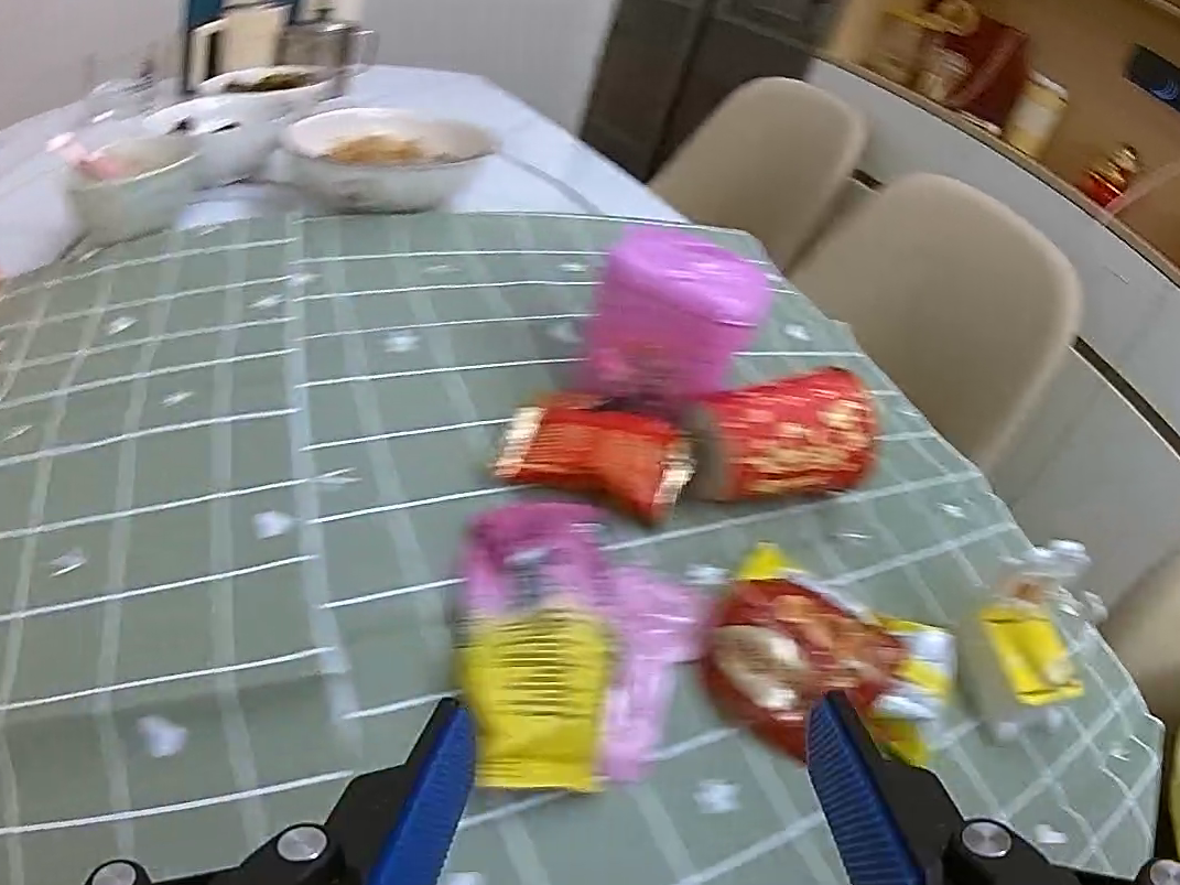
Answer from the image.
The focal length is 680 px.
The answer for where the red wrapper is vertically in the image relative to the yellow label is up.
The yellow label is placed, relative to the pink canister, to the right in this shot.
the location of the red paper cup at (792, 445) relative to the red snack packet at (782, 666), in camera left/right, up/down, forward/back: 0.017 metres right, 0.095 metres up and 0.055 metres forward
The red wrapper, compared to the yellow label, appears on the left side in the image.
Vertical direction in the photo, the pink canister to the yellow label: down.
